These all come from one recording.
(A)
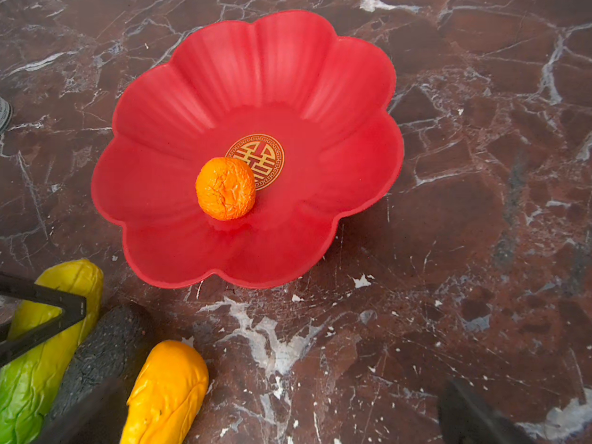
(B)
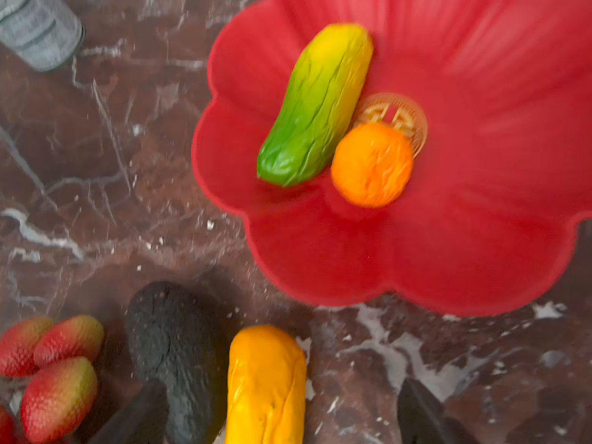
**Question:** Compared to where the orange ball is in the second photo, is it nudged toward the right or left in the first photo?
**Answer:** Left

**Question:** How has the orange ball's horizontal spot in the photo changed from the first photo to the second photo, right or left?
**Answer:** Right

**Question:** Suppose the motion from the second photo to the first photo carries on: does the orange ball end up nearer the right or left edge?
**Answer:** Left

